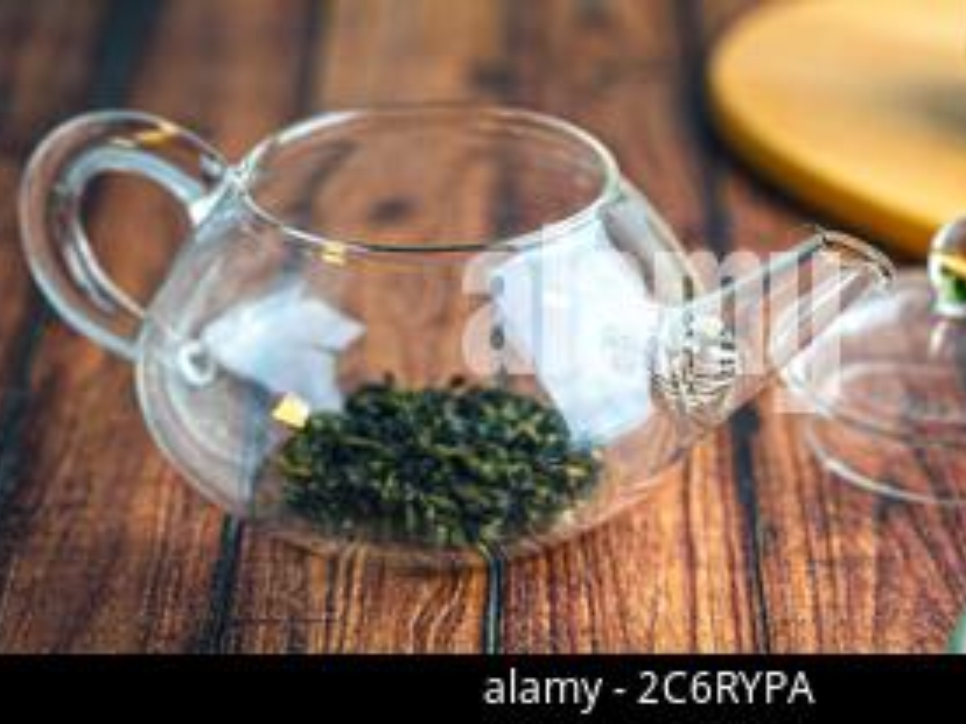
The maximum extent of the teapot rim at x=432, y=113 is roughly 7.0 cm.
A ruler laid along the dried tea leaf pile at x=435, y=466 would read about 5.7 cm.
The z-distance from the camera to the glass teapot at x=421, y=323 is 67.2 cm.
